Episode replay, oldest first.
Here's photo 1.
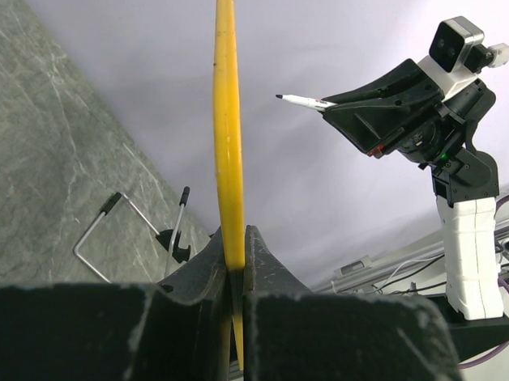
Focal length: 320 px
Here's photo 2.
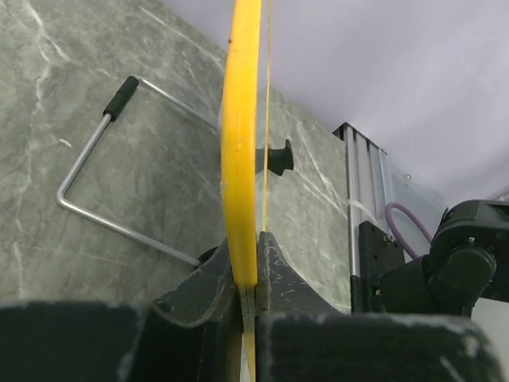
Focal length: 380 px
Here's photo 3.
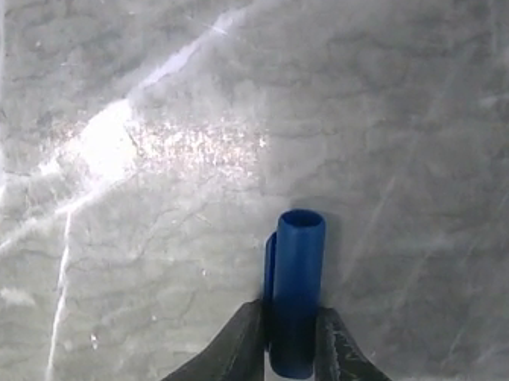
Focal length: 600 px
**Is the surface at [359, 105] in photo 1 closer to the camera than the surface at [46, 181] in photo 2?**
No.

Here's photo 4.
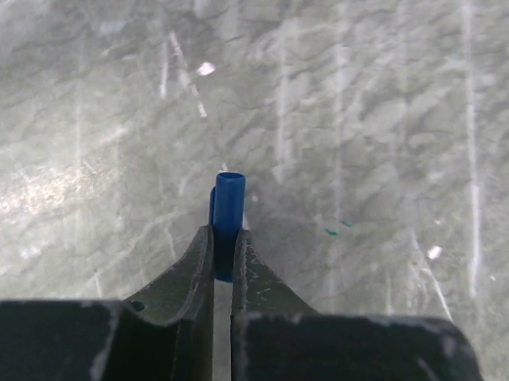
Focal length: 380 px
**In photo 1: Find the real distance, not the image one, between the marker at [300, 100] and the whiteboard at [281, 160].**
Approx. 39.8 cm.

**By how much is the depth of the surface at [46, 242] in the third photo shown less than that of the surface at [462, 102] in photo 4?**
4.7 cm.

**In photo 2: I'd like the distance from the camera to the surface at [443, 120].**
Approx. 55.3 cm.

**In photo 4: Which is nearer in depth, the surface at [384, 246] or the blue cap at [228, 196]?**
The blue cap at [228, 196].

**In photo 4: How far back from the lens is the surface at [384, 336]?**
Approx. 3.5 cm.

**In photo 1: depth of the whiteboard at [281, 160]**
Approx. 70.8 cm.

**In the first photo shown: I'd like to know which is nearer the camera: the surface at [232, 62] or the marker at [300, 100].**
The surface at [232, 62].

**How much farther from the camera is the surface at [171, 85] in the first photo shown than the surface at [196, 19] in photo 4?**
45.1 cm.

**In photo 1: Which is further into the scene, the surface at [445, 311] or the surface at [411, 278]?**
The surface at [411, 278].

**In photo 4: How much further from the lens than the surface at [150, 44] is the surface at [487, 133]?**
Approx. 4.2 cm.

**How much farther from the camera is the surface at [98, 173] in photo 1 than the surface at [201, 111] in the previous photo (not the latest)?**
36.1 cm.

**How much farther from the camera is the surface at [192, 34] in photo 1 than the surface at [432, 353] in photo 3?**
43.1 cm.

